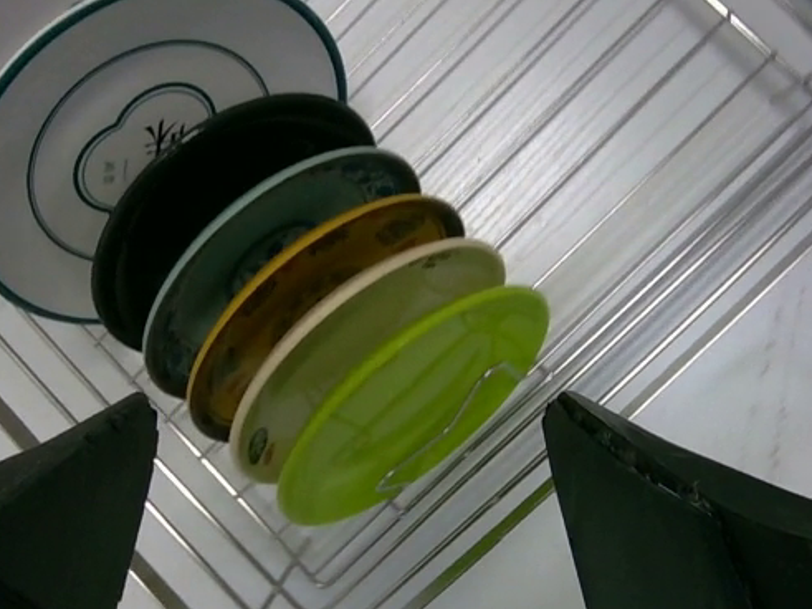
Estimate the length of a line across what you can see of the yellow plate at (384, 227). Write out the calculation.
Physical size ≈ 12.0 cm
Edges: (189, 402), (424, 197)
Apparent size = sqrt((424 - 189)^2 + (402 - 197)^2) = 312 px
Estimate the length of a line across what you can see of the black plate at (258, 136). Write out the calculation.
Physical size ≈ 12.2 cm
Edges: (94, 300), (326, 97)
Apparent size = sqrt((326 - 94)^2 + (300 - 97)^2) = 308 px
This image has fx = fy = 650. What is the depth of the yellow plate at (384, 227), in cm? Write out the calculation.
Depth = focal length * physical size / apparent size = 650 * 12.0 / 312 = 25.0 cm
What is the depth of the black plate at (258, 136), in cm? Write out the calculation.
Depth = focal length * physical size / apparent size = 650 * 12.2 / 308 = 25.7 cm
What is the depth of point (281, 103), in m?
0.244
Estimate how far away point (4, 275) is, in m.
0.250
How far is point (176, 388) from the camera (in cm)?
27.1
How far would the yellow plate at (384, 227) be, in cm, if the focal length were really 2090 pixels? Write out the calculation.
Depth = focal length * physical size / apparent size = 2090 * 12.0 / 312 = 80.4 cm
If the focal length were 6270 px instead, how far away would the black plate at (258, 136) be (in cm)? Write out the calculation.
Depth = focal length * physical size / apparent size = 6270 * 12.2 / 308 = 248.4 cm
